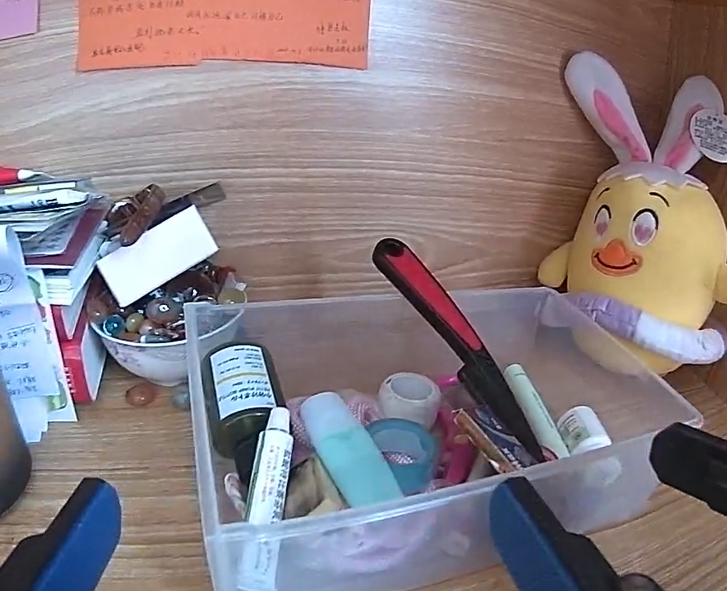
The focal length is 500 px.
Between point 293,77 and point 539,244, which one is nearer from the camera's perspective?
point 293,77

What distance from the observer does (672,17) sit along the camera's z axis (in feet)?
1.26

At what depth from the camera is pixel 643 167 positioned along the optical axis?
1.209 feet

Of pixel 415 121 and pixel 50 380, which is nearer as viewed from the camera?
pixel 50 380

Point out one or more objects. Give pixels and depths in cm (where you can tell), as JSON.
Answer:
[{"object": "red-handled knife", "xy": [442, 323], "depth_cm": 29.4}, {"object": "clear bin", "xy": [429, 539]}]

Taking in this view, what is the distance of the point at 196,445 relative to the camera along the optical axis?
0.562 ft

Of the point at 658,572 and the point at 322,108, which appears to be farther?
the point at 322,108

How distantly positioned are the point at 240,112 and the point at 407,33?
0.459ft

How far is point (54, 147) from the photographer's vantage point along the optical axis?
0.30 metres

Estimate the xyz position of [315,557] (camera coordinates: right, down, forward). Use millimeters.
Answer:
(-15, 91, 158)

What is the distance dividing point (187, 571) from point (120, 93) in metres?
0.31

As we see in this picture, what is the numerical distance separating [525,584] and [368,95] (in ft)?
1.14

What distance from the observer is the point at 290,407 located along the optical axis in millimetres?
273

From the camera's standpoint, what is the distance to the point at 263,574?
0.15m

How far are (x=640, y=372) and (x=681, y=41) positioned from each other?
14.10 inches

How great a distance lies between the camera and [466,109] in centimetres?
38.5

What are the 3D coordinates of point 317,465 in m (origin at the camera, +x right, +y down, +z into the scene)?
(-0.019, 0.073, 0.206)

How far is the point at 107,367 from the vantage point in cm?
33.1
